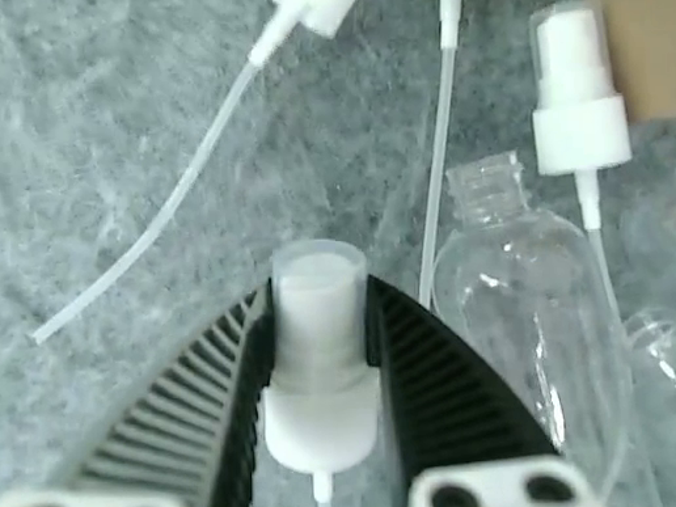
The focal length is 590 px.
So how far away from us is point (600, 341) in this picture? around 6.7 inches
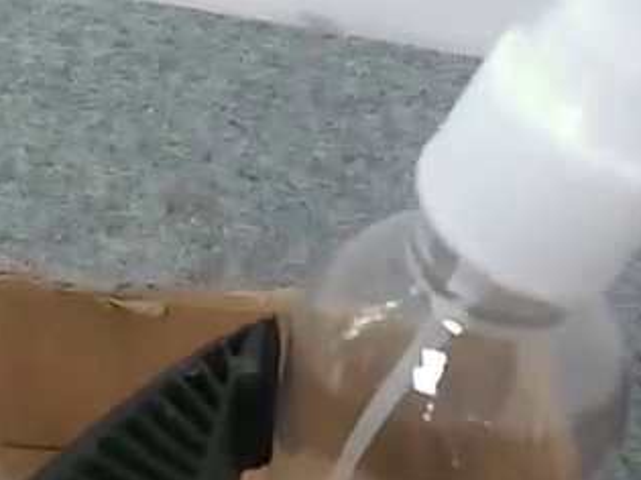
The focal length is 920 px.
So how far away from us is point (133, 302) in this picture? around 6.3 inches
